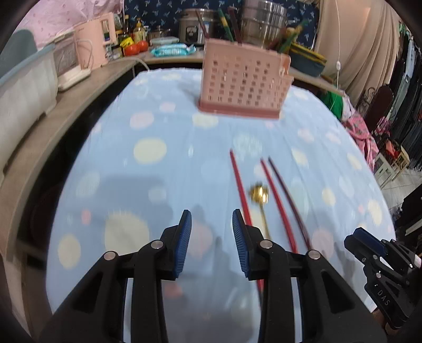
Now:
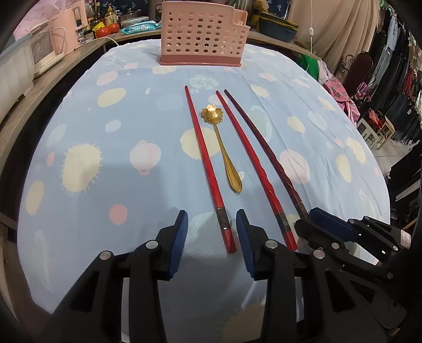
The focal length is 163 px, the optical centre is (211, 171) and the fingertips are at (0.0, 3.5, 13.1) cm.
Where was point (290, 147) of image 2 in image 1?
[321, 223]
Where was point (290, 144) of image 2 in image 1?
[322, 221]
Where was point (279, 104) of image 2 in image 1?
[315, 172]
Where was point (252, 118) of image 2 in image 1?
[292, 195]
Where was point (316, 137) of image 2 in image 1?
[343, 208]
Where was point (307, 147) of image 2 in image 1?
[335, 221]
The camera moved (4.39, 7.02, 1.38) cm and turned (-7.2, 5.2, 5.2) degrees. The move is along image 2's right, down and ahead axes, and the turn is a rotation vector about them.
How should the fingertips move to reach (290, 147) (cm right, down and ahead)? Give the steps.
Same point in image 1: (321, 223)
Lens distortion: too large to triangulate
Estimated depth: about 19.5 cm
Right of the camera: about 10.5 cm
Down from the camera: about -3.2 cm
Offset = (right, down, depth) - fingertips = (10.5, -3.2, 19.5) - (0.0, 3.5, 13.1) = (10.5, -6.7, 6.4) cm
Between the fingers? no
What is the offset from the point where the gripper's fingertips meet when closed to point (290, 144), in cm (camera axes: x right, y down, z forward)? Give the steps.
Same point in image 1: (322, 221)
Lens distortion: too large to triangulate
Estimated depth: about 19.7 cm
Right of the camera: about 10.6 cm
Down from the camera: about -3.5 cm
Offset = (right, down, depth) - fingertips = (10.6, -3.5, 19.7) - (0.0, 3.5, 13.1) = (10.6, -7.0, 6.6) cm
Between the fingers? no
